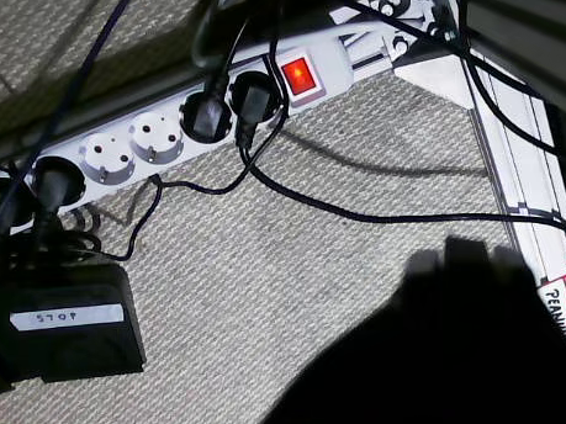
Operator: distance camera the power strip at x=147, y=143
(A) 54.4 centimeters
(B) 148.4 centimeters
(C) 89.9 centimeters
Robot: A
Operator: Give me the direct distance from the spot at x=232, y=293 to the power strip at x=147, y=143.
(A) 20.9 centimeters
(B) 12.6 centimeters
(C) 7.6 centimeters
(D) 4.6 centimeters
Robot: A
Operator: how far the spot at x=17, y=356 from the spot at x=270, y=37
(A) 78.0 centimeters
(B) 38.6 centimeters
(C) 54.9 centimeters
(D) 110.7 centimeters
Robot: B
